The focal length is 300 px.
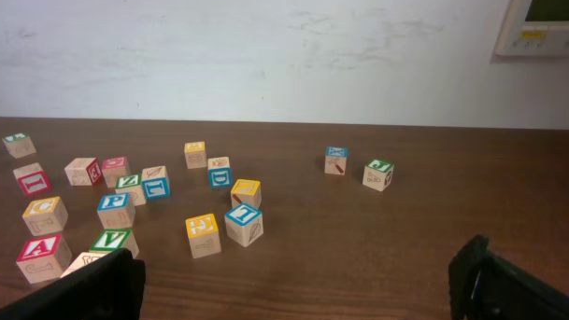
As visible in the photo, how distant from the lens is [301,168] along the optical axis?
48.4 cm

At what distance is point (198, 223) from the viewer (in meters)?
0.326

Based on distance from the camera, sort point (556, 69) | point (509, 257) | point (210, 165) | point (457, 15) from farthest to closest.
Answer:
point (556, 69) → point (457, 15) → point (210, 165) → point (509, 257)

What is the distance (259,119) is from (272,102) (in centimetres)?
4.9

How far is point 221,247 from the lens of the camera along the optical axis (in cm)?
33.6

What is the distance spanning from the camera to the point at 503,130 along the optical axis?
61.3cm

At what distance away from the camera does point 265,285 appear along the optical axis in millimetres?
294

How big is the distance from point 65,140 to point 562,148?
0.922 m

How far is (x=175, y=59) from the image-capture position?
1.938 feet

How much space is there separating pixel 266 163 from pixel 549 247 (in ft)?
1.221

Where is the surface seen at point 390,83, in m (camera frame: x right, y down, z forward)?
(0.207, -0.151, 0.593)

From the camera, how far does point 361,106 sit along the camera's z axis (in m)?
0.621

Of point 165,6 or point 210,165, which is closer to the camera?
point 210,165

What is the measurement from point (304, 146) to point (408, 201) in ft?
0.691

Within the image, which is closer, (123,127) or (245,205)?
(245,205)

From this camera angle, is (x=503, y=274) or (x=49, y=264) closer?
(x=503, y=274)

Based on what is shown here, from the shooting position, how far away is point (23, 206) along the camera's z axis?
15.72 inches

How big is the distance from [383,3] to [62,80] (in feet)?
2.153

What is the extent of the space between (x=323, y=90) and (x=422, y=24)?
210 mm

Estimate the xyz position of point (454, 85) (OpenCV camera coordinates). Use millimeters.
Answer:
(332, -146, 588)

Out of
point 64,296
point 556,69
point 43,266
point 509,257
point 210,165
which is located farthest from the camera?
point 556,69

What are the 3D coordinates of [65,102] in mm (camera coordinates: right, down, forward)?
(-475, -126, 649)

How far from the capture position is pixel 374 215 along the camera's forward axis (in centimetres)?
38.3
